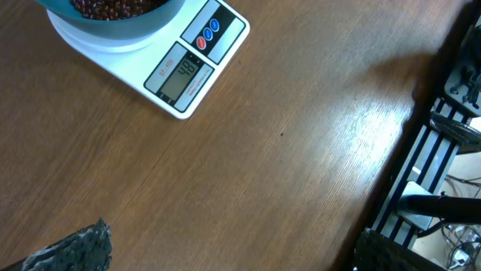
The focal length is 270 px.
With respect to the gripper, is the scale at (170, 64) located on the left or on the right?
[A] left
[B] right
[A]
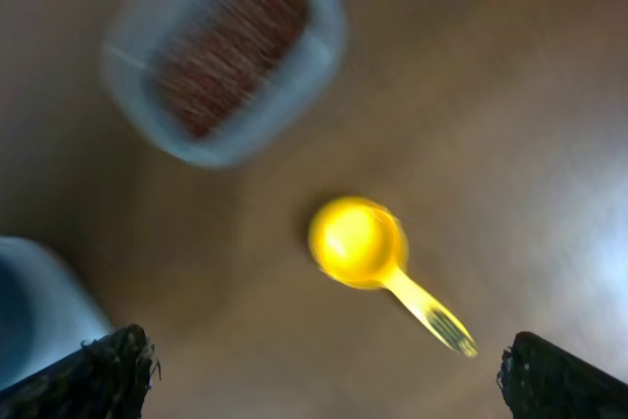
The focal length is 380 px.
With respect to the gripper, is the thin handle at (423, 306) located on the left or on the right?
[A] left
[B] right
[B]
